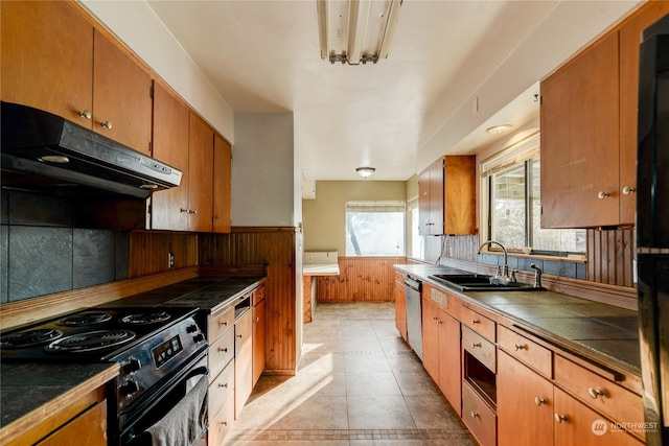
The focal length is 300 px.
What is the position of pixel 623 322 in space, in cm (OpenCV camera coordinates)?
(123, 42, 129)

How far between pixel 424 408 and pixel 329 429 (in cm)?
77

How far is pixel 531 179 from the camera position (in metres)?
2.50

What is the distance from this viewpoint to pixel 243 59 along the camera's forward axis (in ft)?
6.72

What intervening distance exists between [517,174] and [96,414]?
3.07 m

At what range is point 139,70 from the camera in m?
1.59

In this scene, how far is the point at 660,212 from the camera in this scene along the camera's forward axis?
0.67 metres

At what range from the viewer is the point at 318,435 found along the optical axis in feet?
6.68

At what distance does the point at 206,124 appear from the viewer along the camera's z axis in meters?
2.42

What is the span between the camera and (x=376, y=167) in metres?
5.31

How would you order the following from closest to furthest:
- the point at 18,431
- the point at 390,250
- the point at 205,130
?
1. the point at 18,431
2. the point at 205,130
3. the point at 390,250

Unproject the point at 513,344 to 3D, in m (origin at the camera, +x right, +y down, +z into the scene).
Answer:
(0.86, 0.58, 1.46)

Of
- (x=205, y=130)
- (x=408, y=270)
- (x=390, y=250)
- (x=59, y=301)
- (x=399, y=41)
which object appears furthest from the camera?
(x=390, y=250)

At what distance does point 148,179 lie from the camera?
1395 millimetres

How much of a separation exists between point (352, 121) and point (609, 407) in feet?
9.20

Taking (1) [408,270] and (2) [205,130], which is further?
(1) [408,270]

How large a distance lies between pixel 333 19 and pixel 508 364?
1.91m

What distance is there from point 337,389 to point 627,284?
7.04 feet

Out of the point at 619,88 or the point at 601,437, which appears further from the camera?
the point at 619,88

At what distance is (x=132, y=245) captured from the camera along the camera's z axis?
2.00 metres

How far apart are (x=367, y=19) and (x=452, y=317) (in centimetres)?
197

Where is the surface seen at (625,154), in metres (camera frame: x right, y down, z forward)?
(1.14, -0.27, 1.18)

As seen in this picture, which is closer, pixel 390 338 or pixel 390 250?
pixel 390 338
